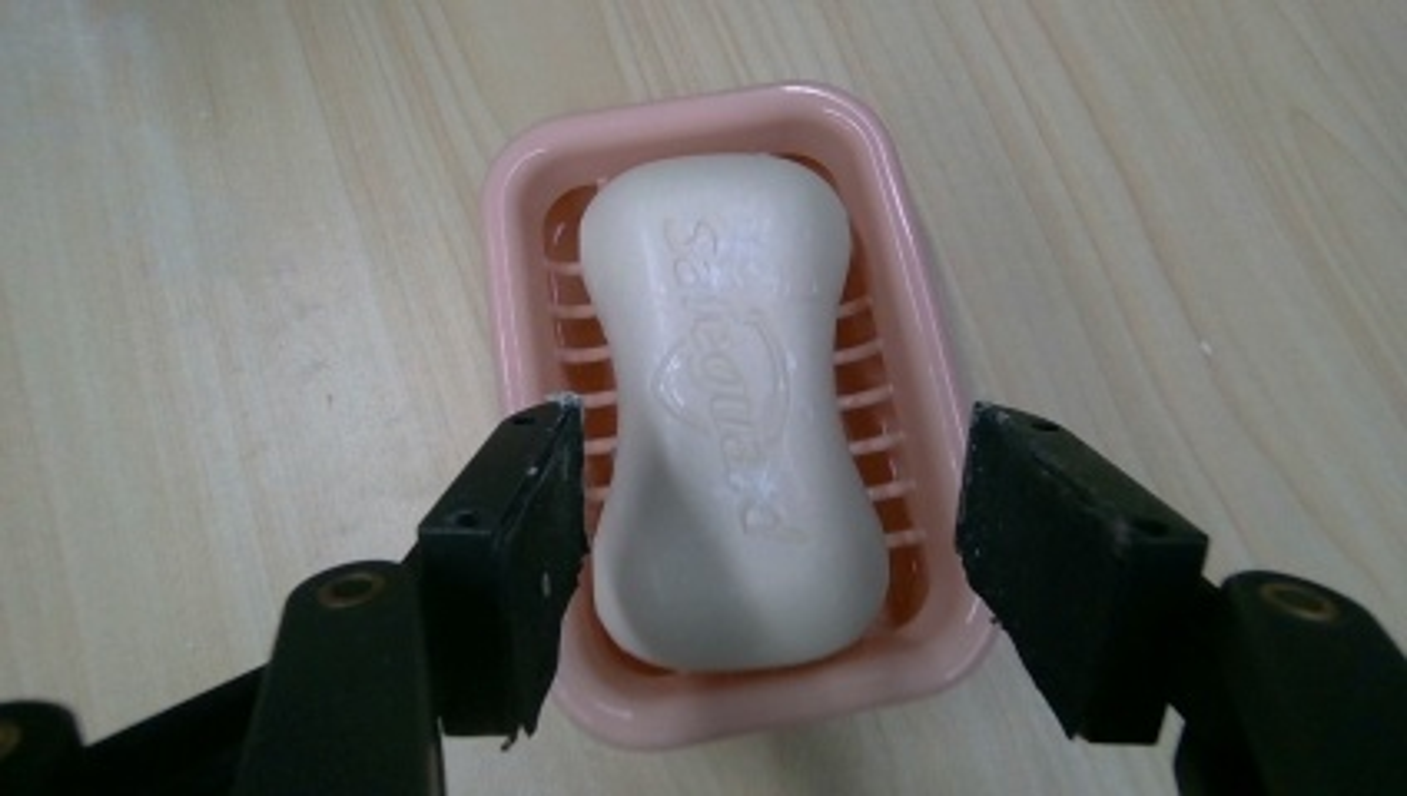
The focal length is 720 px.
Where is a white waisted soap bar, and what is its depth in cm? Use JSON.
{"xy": [741, 558], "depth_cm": 11.3}
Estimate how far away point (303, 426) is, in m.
0.166
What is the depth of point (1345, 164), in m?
0.183
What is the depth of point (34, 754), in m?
0.050
